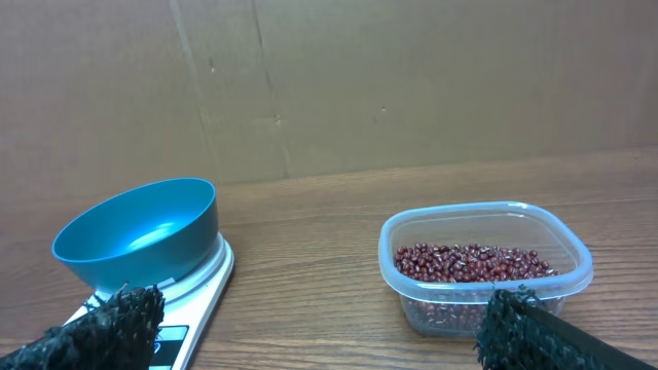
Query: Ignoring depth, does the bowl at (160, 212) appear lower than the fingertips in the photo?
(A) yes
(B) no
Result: (B) no
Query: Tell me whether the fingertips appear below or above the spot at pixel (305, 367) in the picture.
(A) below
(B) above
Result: (B) above
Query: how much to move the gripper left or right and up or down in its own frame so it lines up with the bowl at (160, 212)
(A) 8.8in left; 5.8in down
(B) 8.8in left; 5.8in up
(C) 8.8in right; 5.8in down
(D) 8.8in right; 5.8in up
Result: (A) 8.8in left; 5.8in down
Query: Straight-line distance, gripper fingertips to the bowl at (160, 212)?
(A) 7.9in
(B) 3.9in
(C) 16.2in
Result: (C) 16.2in
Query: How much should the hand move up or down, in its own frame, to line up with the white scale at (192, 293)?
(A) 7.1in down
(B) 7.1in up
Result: (A) 7.1in down
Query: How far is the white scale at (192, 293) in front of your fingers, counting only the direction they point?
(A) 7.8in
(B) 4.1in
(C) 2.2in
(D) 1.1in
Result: (A) 7.8in
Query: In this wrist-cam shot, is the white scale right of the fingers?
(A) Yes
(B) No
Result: (B) No
